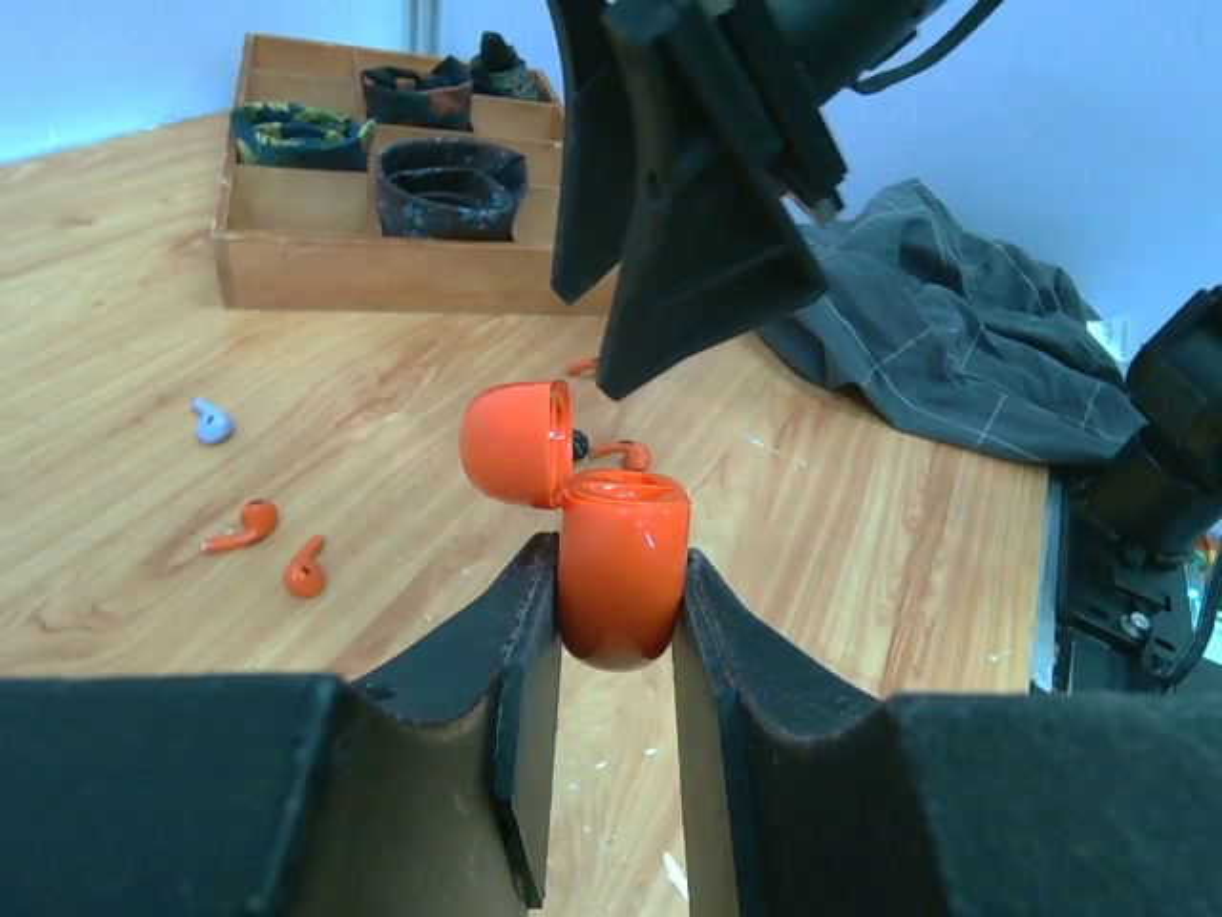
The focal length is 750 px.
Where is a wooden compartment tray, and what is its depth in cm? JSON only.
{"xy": [298, 243], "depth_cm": 42.4}
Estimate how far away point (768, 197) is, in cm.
20.2
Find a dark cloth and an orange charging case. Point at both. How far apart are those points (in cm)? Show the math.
Dark cloth: at (461, 176), depth: about 49.5 cm
Orange charging case: at (625, 520), depth: about 10.9 cm
Difference in the image plane: about 22.8 cm
Depth difference = 49.5 - 10.9 = 38.6 cm
Distance = sqrt(difference in the image plane^2 + depth difference^2) = sqrt(22.8^2 + 38.6^2) = 44.8 cm
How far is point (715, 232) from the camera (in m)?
0.22
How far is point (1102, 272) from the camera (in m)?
0.66
